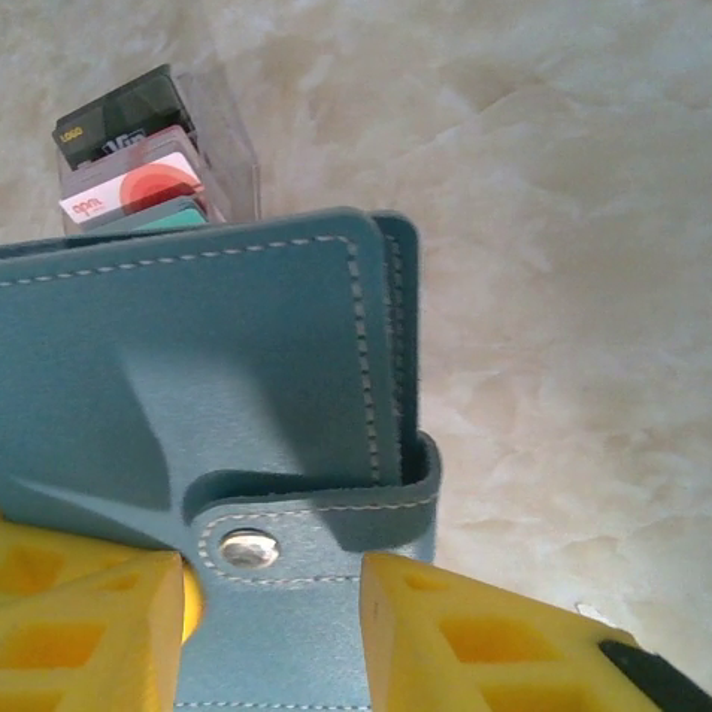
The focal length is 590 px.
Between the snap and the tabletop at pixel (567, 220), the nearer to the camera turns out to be the snap.
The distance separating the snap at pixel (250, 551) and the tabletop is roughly 228 millimeters.
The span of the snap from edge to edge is 10 millimeters.
